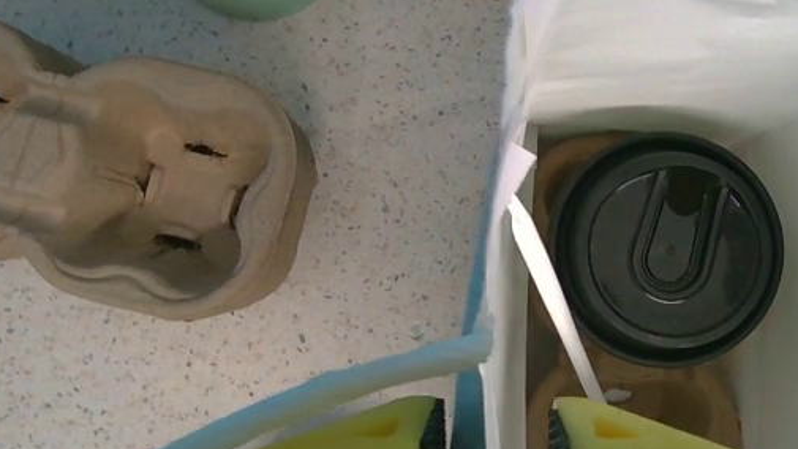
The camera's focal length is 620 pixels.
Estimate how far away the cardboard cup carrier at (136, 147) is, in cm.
25.8
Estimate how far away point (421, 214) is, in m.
0.35
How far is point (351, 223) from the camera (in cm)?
34.7
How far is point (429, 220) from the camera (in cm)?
34.8
